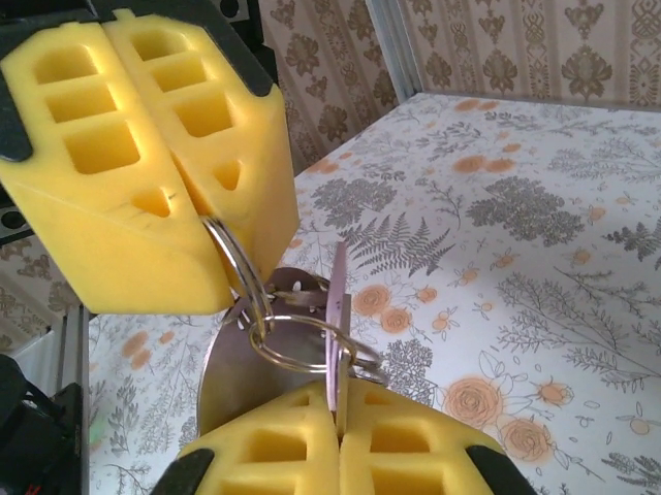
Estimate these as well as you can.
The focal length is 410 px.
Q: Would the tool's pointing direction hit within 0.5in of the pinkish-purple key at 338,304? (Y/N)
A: N
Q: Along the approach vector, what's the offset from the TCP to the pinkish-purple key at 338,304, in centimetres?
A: Around 0.5cm forward.
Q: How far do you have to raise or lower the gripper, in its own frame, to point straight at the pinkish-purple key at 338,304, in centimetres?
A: You'd move 2.3cm up.
